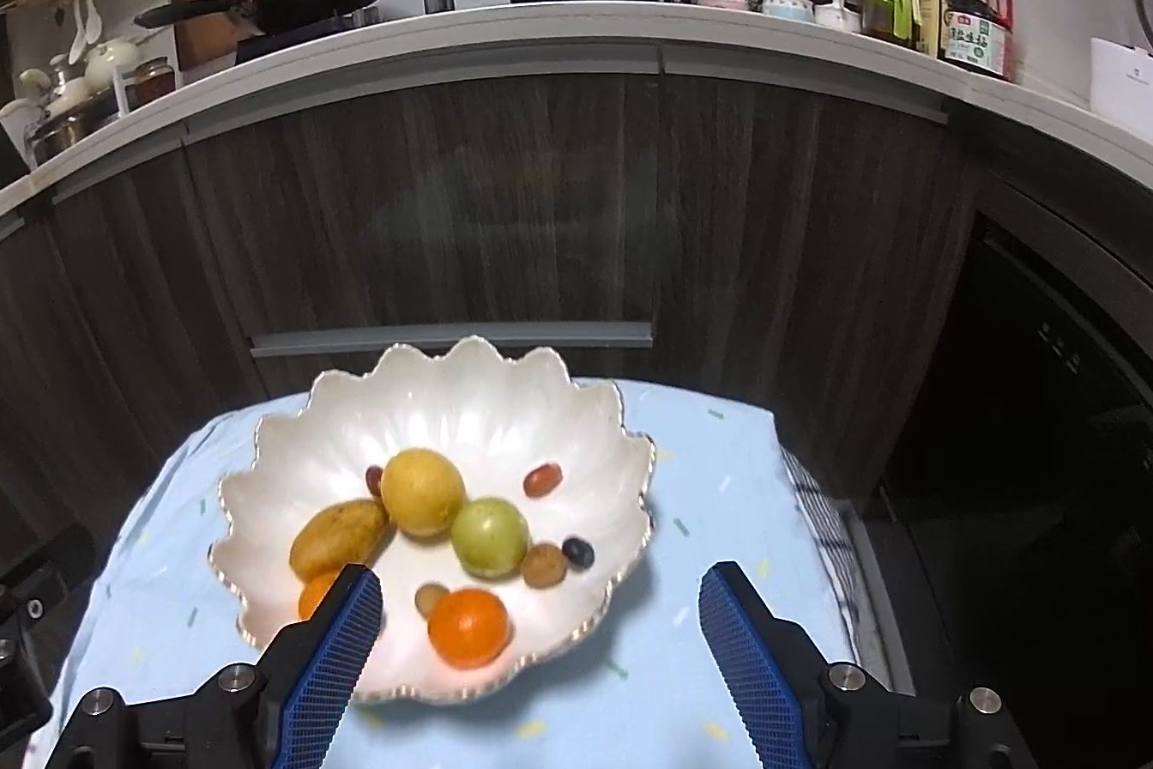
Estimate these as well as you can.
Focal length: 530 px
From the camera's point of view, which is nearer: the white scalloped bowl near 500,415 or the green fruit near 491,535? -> green fruit
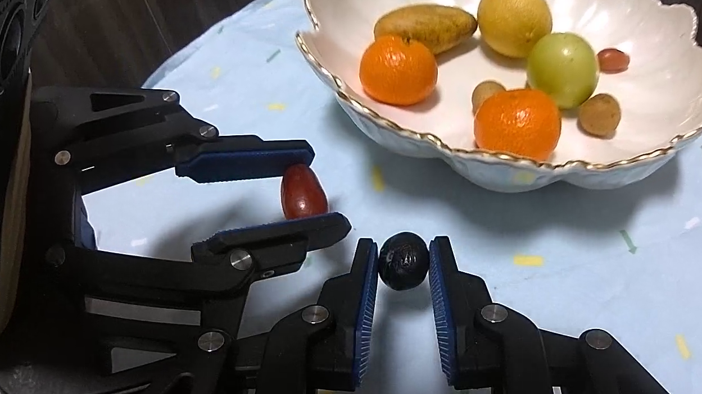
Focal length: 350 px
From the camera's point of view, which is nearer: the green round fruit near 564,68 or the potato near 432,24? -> green round fruit
